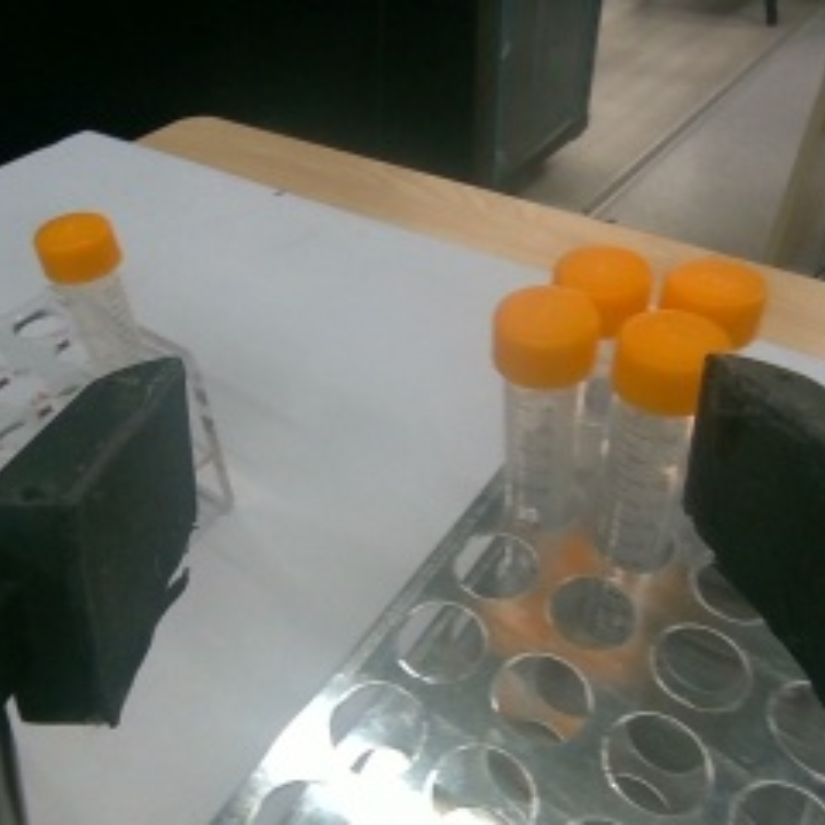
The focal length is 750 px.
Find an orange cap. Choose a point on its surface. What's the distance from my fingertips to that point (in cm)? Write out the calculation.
Where the fingertips would meet: pixel (447, 455), depth: about 11.2 cm
Orange cap: pixel (548, 321), depth: about 14.6 cm
Ahead = object depth - fingertip depth = 14.6 - 11.2 = 3.4 cm
Right of the fingertips: about 2.2 cm
Down from the fingertips: about -2.4 cm
Total distance = sqrt(ahead^2 + right^2 + down^2) = sqrt(3.4^2 + 2.2^2 + (-2.4)^2) = 4.7 cm
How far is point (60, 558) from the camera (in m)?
0.069
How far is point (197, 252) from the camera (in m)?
0.426
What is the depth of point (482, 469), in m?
0.295
